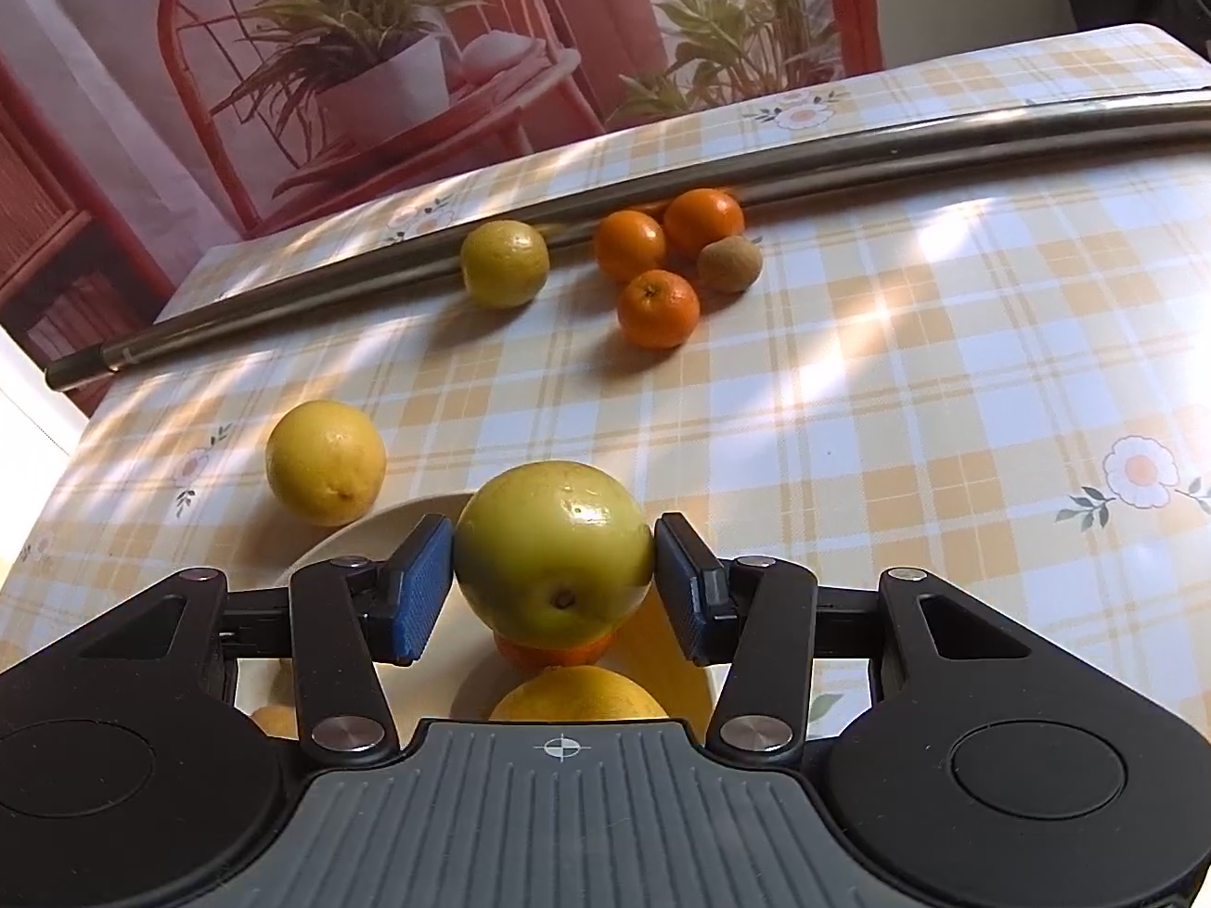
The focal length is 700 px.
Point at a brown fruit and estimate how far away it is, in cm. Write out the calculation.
Pixel: (732, 262)
Edges: (697, 264), (763, 264)
Apparent size = 763 − 697 = 66 px
True size ≈ 3.1 cm
Distance = focal length × true size / apparent size = 700 × 3.1 / 66 = 32.9 cm
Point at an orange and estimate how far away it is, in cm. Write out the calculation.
Pixel: (655, 308)
Edges: (617, 309), (699, 309)
Apparent size = 699 − 617 = 82 px
True size ≈ 3.6 cm
Distance = focal length × true size / apparent size = 700 × 3.6 / 82 = 30.7 cm
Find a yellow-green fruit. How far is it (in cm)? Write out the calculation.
Pixel: (505, 258)
Edges: (461, 264), (548, 264)
Apparent size = 548 − 461 = 87 px
True size ≈ 4.5 cm
Distance = focal length × true size / apparent size = 700 × 4.5 / 87 = 36.2 cm
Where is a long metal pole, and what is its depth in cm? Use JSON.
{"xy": [1098, 123], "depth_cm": 26.7}
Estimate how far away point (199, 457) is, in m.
0.397
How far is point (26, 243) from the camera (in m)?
0.584
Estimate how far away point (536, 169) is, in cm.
49.1
